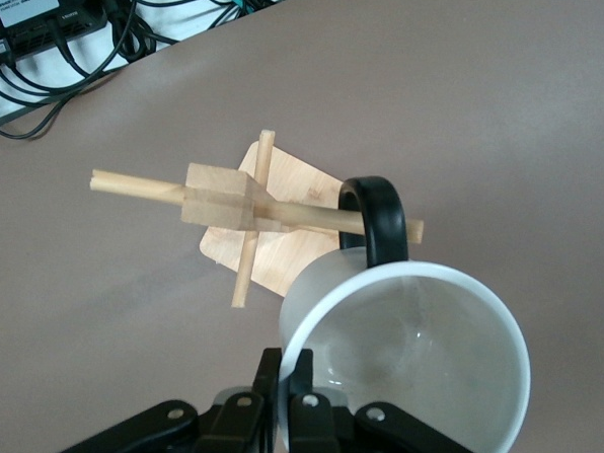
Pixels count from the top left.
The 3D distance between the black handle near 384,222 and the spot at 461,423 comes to 0.10 metres.
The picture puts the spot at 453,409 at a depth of 0.18 metres.
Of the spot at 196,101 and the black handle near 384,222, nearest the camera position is the black handle near 384,222.
